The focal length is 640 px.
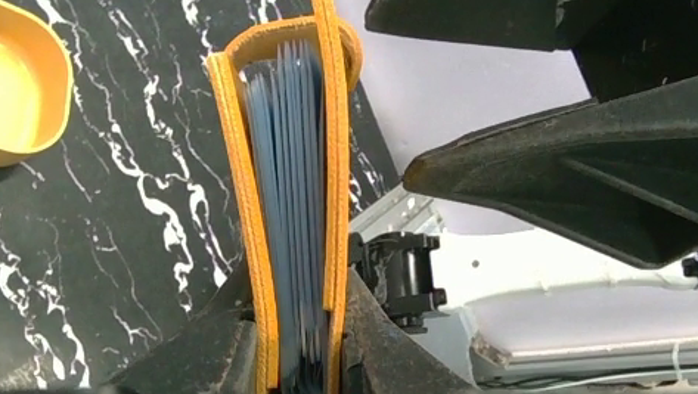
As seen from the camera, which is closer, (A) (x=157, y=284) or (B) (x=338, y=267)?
(B) (x=338, y=267)

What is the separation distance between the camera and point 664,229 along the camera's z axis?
178mm

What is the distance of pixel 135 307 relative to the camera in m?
0.475

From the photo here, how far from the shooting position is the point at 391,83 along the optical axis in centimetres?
82.9

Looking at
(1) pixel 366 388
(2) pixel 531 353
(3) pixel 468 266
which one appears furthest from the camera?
(2) pixel 531 353

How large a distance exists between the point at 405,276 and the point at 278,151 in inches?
17.46

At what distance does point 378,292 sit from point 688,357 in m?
0.429

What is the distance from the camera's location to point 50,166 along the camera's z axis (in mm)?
447

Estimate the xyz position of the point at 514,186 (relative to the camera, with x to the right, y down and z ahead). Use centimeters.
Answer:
(4.2, -0.3, 16.4)

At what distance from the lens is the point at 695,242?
17.3 cm

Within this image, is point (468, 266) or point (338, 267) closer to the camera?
point (338, 267)

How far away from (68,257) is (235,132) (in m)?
0.385

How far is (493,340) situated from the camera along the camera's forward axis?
2.954 feet

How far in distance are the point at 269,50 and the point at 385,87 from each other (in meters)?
0.735

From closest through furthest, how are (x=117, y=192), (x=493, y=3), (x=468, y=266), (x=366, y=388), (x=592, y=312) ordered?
(x=366, y=388) < (x=493, y=3) < (x=117, y=192) < (x=468, y=266) < (x=592, y=312)

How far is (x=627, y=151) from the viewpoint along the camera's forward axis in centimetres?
15.6

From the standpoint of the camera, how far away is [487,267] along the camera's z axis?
1.712 ft

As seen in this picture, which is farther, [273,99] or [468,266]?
[468,266]

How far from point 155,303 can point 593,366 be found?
572mm

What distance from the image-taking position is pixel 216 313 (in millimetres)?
106

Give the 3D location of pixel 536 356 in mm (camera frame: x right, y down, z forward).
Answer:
(248, 212, 863)

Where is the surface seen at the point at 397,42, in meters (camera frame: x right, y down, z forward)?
(0.060, -0.195, 0.807)
